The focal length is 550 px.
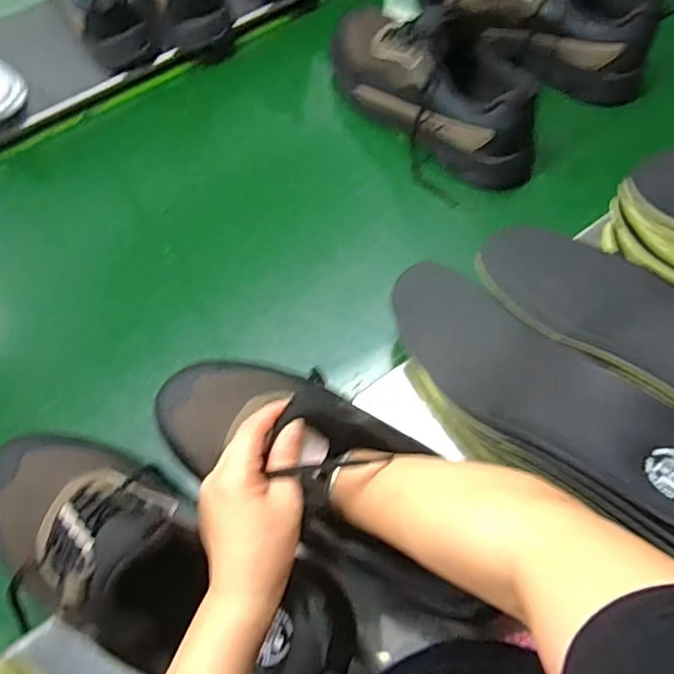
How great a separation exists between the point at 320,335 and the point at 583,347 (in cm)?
27.4

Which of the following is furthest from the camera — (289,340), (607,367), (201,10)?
(201,10)

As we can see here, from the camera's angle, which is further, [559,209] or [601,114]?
[601,114]

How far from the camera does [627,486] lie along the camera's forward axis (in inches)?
16.33

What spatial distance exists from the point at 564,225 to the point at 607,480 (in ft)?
1.026

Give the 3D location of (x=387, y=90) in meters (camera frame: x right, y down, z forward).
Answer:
(0.064, -0.310, 0.658)

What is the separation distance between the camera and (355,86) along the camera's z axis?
705 millimetres

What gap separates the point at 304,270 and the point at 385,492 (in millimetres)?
338

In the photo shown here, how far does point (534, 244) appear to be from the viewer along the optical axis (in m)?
0.560

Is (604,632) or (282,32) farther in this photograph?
(282,32)

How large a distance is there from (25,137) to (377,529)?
2.364 ft

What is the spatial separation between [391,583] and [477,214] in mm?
420

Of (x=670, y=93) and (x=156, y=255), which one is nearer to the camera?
(x=156, y=255)

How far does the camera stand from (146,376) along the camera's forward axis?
0.621 metres

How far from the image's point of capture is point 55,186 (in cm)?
71.8

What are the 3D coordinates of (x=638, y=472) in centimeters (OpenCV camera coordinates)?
(22.6, 9.9, 41.6)

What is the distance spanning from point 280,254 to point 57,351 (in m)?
0.270

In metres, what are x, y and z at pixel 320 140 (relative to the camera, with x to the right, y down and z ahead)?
(-0.021, -0.262, 0.711)

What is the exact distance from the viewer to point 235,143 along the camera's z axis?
71.9 centimetres

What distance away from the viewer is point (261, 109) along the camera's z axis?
0.747 meters

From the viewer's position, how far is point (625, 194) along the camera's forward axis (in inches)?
19.51

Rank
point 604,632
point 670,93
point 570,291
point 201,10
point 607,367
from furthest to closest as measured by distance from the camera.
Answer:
point 670,93 > point 201,10 > point 570,291 > point 607,367 > point 604,632

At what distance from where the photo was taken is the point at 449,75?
597 millimetres
